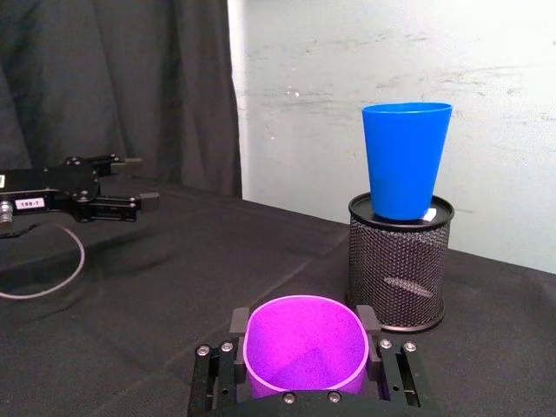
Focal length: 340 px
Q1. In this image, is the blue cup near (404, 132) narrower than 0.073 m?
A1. yep

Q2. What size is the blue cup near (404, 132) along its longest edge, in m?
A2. around 0.095 m

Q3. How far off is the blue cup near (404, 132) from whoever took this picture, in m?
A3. around 0.228 m

